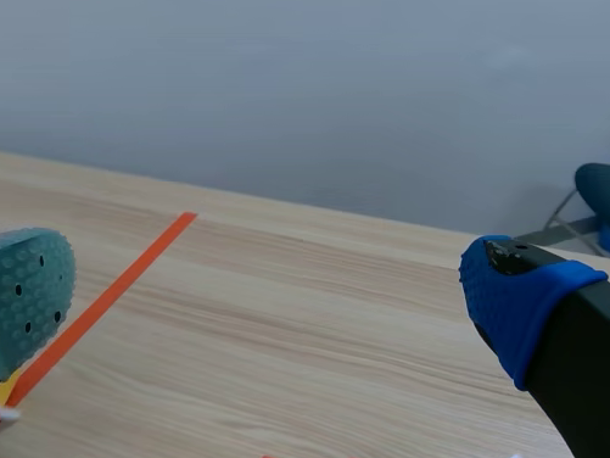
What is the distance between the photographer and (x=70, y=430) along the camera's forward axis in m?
0.359

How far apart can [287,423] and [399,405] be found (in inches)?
3.56

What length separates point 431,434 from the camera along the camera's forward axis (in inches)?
13.99

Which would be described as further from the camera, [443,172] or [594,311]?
[443,172]

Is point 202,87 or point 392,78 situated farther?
point 392,78

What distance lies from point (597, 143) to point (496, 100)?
46.9 cm

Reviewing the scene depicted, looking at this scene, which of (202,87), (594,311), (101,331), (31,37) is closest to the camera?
(594,311)

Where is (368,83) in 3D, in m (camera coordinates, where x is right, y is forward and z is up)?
(0.148, 1.121, 0.341)

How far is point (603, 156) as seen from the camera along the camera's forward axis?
5.008 feet

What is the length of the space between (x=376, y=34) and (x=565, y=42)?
541 millimetres

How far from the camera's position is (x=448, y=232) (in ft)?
1.856

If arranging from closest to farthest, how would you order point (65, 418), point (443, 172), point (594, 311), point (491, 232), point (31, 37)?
point (594, 311)
point (65, 418)
point (31, 37)
point (443, 172)
point (491, 232)

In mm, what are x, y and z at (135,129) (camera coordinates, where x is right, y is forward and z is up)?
(-359, 1015, 210)

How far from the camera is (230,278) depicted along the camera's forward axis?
0.502 meters

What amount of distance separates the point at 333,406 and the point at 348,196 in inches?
37.90

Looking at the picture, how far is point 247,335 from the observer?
43.7 cm

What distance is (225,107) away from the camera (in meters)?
1.050

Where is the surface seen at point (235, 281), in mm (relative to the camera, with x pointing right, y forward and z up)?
(-72, 498, -55)

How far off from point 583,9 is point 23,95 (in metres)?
1.292

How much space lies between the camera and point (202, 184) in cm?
114.7

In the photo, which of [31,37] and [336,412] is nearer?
[336,412]

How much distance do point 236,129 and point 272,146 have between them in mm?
99

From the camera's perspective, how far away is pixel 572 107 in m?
1.358
